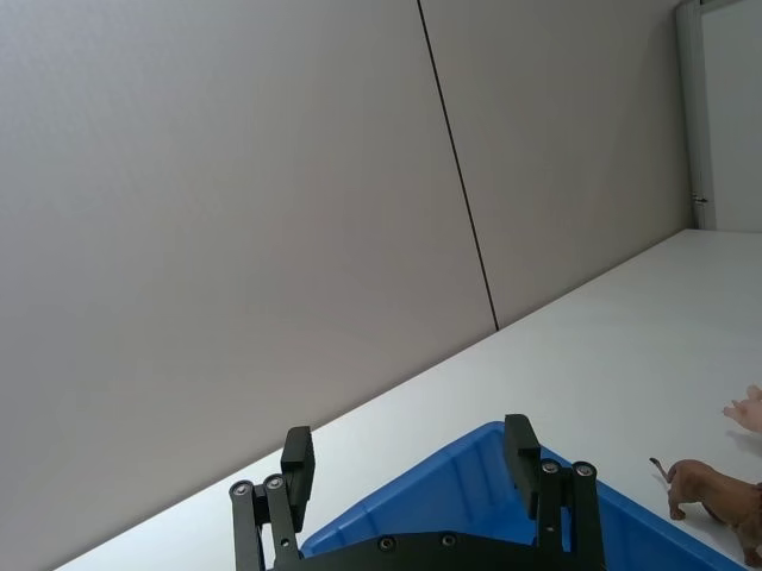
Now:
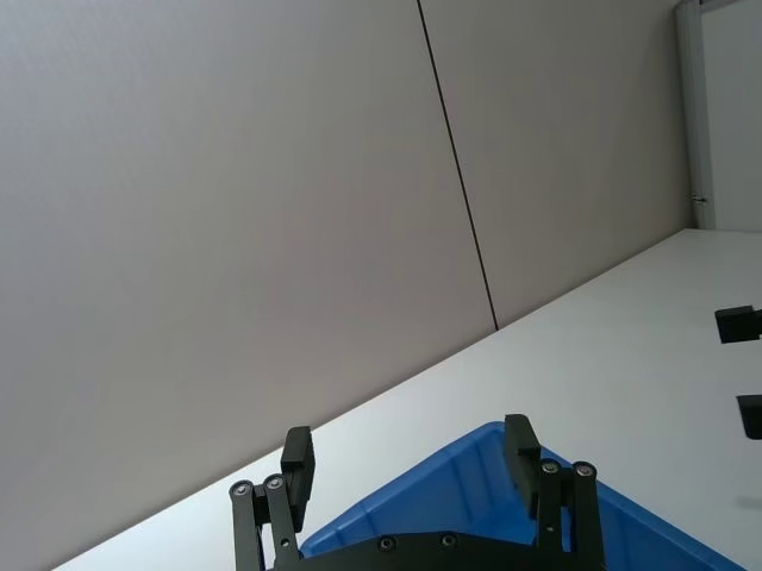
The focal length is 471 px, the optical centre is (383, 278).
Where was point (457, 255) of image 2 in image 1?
[458, 255]
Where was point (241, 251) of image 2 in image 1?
[241, 251]
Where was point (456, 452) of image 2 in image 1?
[456, 452]
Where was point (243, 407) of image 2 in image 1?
[243, 407]
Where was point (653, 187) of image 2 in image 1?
[653, 187]
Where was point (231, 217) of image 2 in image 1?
[231, 217]
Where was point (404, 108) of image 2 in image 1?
[404, 109]
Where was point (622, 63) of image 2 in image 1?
[622, 63]
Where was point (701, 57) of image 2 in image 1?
[702, 57]
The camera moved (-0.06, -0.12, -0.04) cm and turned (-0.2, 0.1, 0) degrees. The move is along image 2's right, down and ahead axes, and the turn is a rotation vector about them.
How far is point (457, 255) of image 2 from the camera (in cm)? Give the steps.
Same point in image 1: (458, 255)
Lens distortion: small
Corrected for the turn = (458, 255) rotated by (0.2, -0.1, 0) degrees = (457, 253)
Disparity in y = 253 − 255 = -2 px, too small to triangulate
Depth ≈ 60.6 cm
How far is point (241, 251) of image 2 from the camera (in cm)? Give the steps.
Same point in image 1: (241, 251)
Lens distortion: small
Corrected for the turn = (241, 251) rotated by (0.2, -0.1, 0) degrees = (240, 249)
Disparity in y = 249 − 251 = -2 px, too small to triangulate
Depth ≈ 47.8 cm
